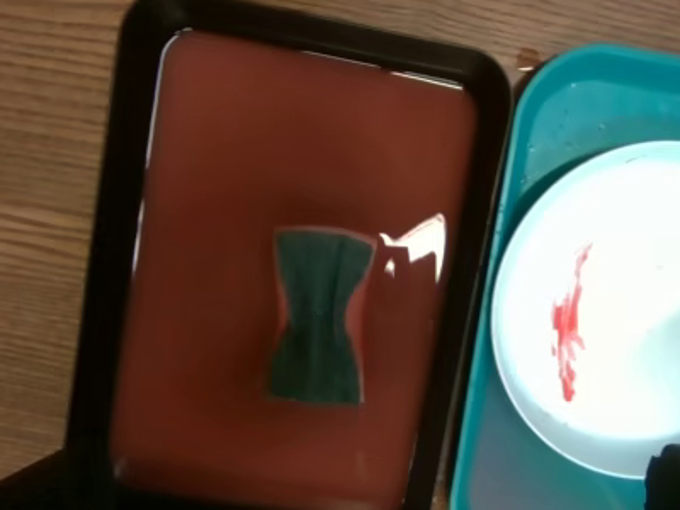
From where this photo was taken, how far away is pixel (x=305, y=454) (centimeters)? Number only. 31.5
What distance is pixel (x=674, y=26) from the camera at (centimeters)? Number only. 29.8
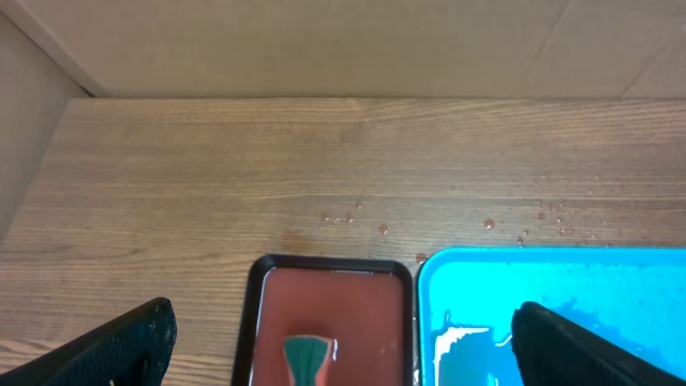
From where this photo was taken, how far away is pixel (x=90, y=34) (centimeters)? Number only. 47.8
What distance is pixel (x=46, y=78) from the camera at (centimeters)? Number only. 55.4
